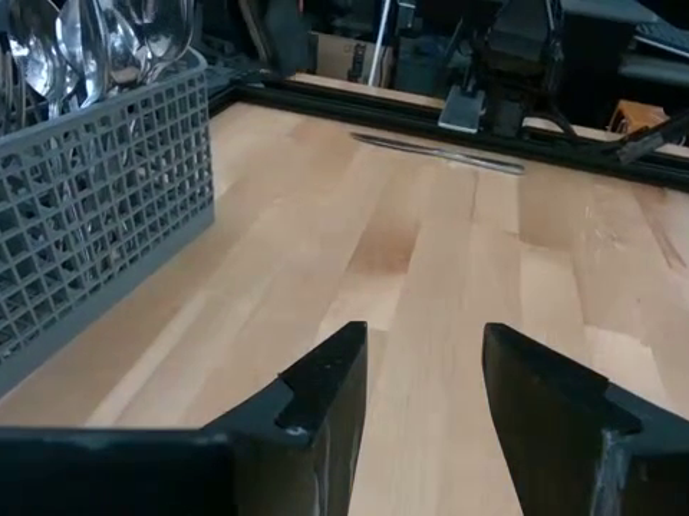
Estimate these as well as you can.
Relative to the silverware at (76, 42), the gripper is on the right.
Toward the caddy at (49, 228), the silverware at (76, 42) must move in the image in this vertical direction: down.
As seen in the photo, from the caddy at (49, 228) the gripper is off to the right.
